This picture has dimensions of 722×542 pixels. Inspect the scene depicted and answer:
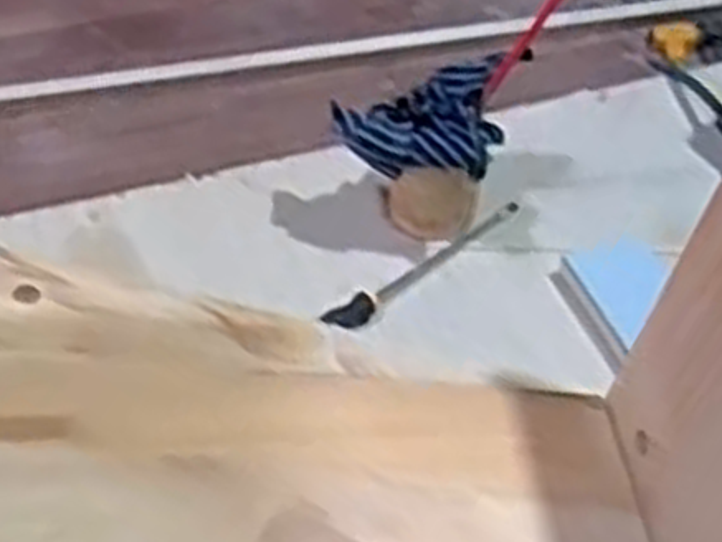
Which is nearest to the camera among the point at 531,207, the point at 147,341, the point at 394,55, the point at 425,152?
the point at 147,341

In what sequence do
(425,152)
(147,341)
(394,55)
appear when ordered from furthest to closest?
(394,55) → (425,152) → (147,341)

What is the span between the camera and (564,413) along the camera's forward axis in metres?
0.688

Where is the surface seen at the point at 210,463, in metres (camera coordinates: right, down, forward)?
(-0.071, 0.090, 0.613)

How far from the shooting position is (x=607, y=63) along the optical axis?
1.036 meters

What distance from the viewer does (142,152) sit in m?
0.967

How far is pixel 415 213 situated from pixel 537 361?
13.9 cm

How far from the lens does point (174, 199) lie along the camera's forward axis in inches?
36.32

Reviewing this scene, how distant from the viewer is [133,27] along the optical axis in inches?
40.95

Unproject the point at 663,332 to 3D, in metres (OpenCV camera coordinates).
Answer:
(0.151, 0.031, 0.641)

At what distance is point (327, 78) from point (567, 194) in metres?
0.212

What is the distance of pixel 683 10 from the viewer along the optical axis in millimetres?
1069

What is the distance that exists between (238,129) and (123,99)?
9.1 cm

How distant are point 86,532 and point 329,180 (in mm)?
414

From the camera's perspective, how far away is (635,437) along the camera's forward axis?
0.657 metres

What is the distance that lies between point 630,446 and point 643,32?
50.1 cm

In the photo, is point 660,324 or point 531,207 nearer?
point 660,324

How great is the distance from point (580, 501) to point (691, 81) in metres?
0.500

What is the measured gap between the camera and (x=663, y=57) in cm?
104.4

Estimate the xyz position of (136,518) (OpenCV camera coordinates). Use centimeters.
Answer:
(-10.0, 11.0, 58.3)

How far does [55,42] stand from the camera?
1.029 m

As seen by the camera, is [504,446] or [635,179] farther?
[635,179]
